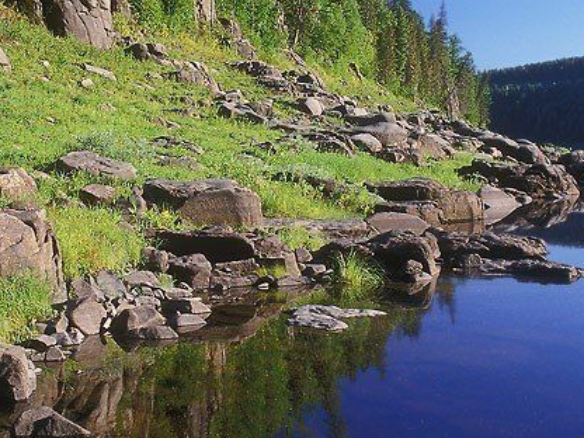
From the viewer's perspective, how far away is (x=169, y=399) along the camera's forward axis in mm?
8811

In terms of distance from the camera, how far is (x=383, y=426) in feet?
28.1

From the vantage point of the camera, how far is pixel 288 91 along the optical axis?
47405 millimetres

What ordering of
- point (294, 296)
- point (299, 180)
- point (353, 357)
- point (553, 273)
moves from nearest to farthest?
point (353, 357), point (294, 296), point (553, 273), point (299, 180)

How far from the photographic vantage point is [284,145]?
98.0 feet

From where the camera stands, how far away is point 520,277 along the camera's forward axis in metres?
17.8

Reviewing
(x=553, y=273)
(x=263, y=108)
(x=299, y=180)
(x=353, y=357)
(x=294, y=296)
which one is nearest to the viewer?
(x=353, y=357)

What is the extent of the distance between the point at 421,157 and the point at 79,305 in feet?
90.6

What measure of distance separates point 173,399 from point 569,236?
20.5 m

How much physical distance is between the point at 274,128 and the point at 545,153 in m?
28.1

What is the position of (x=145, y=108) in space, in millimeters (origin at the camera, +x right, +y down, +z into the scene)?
(-6248, -4689, 30099)

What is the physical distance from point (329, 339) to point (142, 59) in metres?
31.5

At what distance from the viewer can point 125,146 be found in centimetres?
2152

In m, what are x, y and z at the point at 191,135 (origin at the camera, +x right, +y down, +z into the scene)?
(-3.87, -3.21, 27.44)

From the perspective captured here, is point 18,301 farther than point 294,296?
No

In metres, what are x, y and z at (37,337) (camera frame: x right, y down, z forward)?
(-3.61, 1.68, 10.09)

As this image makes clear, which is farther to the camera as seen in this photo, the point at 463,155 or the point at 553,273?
the point at 463,155

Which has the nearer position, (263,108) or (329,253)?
(329,253)

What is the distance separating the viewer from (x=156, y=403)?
863 cm

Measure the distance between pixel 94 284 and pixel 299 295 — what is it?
14.3 feet

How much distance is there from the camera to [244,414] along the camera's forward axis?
335 inches

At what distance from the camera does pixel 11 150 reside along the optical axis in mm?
18015

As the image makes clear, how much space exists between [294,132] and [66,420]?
27146mm
